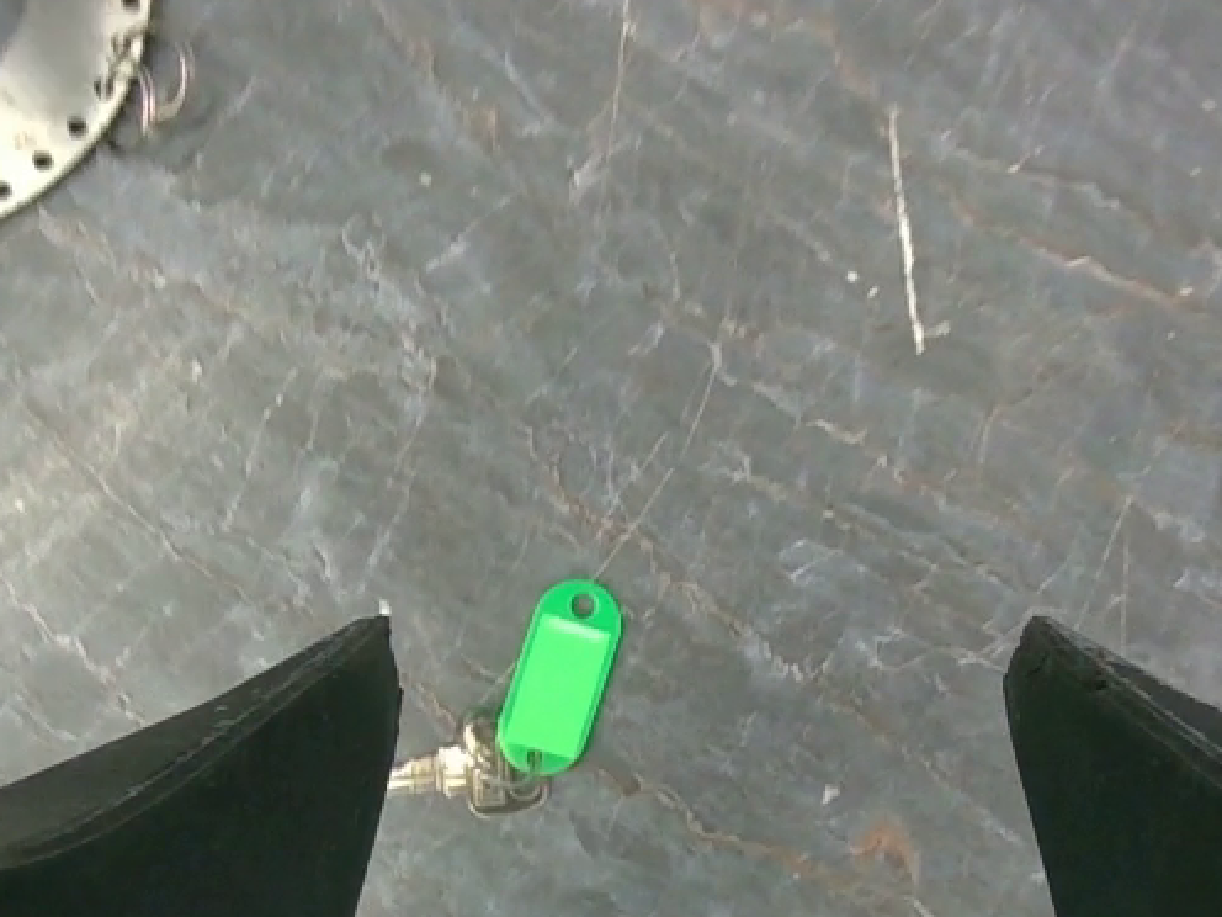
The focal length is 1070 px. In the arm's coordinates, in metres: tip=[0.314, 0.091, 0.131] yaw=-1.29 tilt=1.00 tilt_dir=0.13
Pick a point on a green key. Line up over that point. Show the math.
Green key: pixel (575, 627)
Where the gripper would land: (601, 630)
Offset right in the picture ≈ -0.006 m
Offset up in the picture ≈ 0.001 m
Picture right, in the arm's axes = (cos(yaw), sin(yaw)) = (cos(-1.29), sin(-1.29)) = (0.277, -0.961)
Picture up, in the arm's axes = (-sin(yaw), cos(yaw)) = (0.961, 0.277)
Move = offset right · picture right + offset up · picture up = -0.006 · (0.277, -0.961) + 0.001 · (0.961, 0.277) = (-0.001, 0.006) m
Goal = tip + move = (0.314, 0.091) + (-0.001, 0.006) = (0.313, 0.097) m
Length of the move = √((-0.001)² + 0.006²) = 0.006 m
Lined up already (within 0.02 m)? 0.006 < 0.02, so yes
